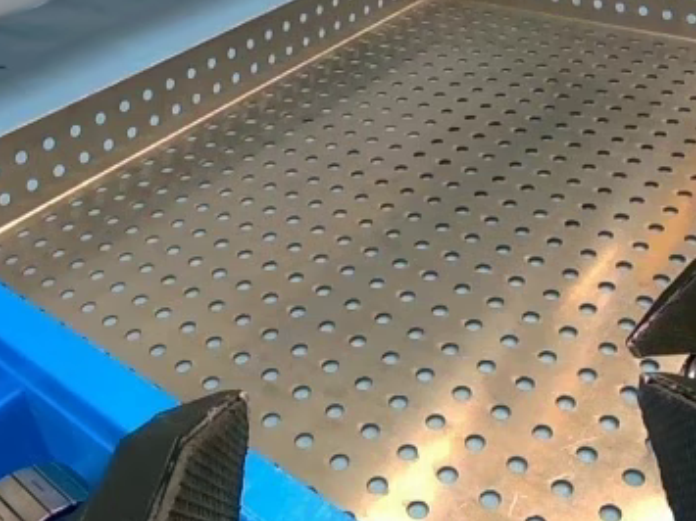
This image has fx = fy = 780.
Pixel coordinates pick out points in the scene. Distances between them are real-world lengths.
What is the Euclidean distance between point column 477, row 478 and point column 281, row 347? 92 millimeters
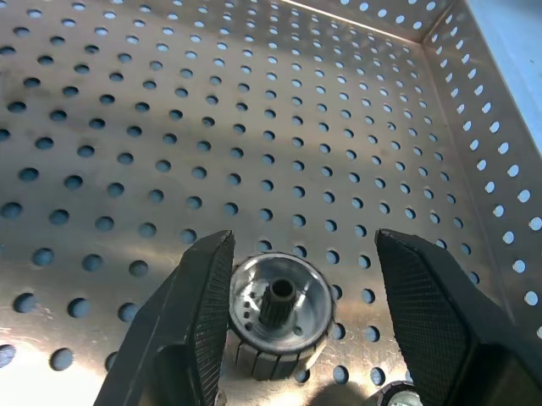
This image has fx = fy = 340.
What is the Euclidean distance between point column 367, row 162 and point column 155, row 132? 129 millimeters
